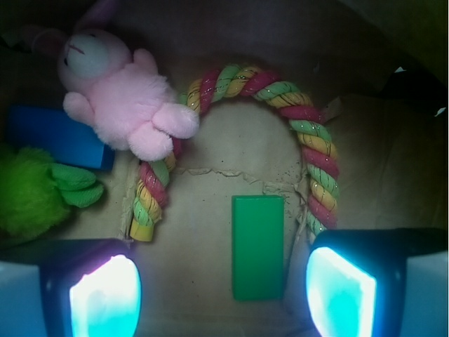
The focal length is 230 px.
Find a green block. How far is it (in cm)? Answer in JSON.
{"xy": [257, 214], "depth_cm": 14.1}
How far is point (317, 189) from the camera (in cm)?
13.8
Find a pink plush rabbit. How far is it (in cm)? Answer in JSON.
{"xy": [117, 95], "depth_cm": 10.7}
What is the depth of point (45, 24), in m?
0.117
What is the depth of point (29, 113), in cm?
13.1
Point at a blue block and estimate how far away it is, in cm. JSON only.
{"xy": [41, 128], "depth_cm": 13.0}
